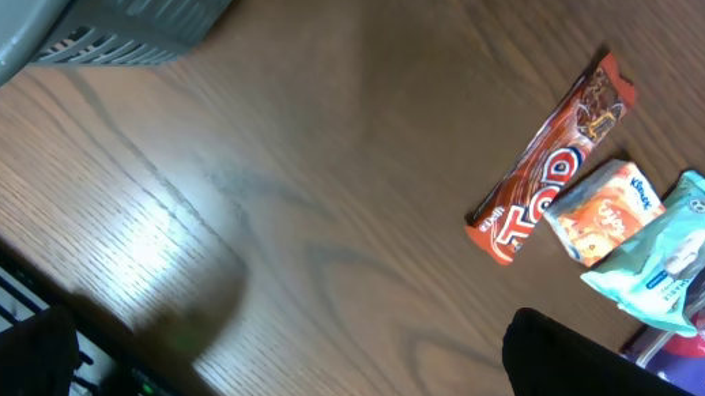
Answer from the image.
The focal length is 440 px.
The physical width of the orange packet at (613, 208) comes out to 2.1 inches.
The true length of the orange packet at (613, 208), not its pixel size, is 3.0 inches.
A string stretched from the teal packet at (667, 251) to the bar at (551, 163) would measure 4.3 inches.
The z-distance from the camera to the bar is 13.5 inches.
